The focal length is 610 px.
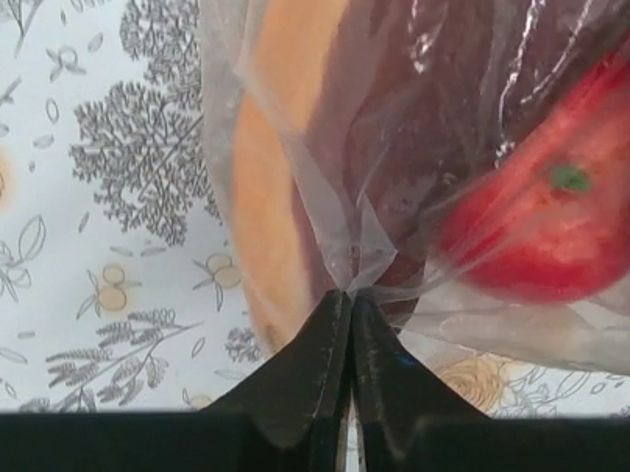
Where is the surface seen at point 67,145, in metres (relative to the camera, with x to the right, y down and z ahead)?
(-0.086, -0.031, 0.218)

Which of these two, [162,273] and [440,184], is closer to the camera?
[440,184]

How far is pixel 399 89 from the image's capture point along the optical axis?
0.170 m

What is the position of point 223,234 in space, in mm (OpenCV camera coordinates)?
(-33, -1, 228)

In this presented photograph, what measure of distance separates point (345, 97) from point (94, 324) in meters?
0.147

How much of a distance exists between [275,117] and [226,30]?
0.037 m

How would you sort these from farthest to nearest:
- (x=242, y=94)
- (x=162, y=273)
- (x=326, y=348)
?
(x=162, y=273)
(x=242, y=94)
(x=326, y=348)

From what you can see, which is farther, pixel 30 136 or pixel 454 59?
pixel 30 136

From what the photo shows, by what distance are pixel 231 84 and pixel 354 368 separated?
0.126 metres

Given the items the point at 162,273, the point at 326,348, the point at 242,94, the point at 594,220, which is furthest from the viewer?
the point at 162,273

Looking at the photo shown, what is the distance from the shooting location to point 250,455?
0.116ft

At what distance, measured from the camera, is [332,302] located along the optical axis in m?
0.132

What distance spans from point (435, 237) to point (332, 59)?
56 mm

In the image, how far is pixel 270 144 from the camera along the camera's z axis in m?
0.175

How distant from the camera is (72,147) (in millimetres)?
218

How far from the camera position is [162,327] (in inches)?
9.84

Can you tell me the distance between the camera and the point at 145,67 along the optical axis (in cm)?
20.3

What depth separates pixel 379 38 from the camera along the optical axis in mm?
167

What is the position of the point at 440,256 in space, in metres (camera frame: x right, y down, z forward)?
(0.034, 0.005, 0.164)

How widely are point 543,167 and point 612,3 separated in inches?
2.08

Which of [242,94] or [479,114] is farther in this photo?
[242,94]

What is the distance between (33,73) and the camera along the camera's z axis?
0.679 feet

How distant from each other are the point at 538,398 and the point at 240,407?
8.09 inches
